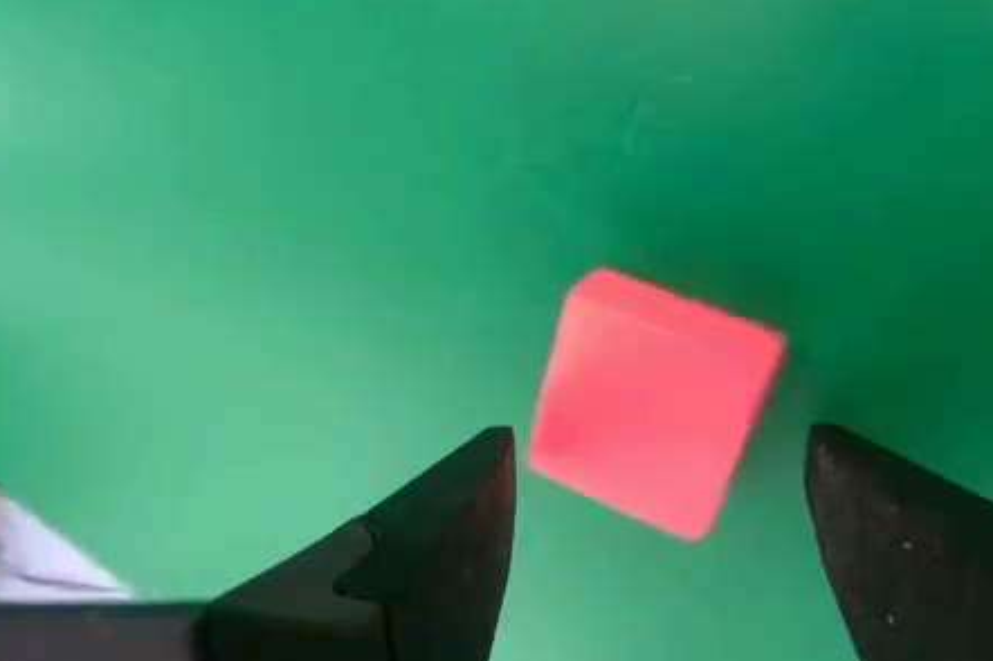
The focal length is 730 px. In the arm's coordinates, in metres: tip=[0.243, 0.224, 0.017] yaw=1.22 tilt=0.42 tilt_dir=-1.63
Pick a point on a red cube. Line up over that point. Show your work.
Red cube: at (652, 399)
Spot straight below the gripper: (658, 452)
Error right in the picture ≈ -0.001 m
Error up in the picture ≈ 0.011 m
Picture right, in the arm's axes = (cos(yaw), sin(yaw)) = (cos(1.22), sin(1.22)) = (0.344, 0.939)
Picture up, in the arm's axes = (-sin(yaw), cos(yaw)) = (-0.939, 0.344)
Move = error right × picture right + error up × picture up = -0.001 × (0.344, 0.939) + 0.011 × (-0.939, 0.344) = (-0.011, 0.003) m
New position = tip + move = (0.243, 0.224) + (-0.011, 0.003) = (0.232, 0.227) m
Distance to move = √((-0.011)² + 0.003²) = 0.011 m
Lined up to begin with (within 0.02 m)? 0.011 < 0.02, so yes
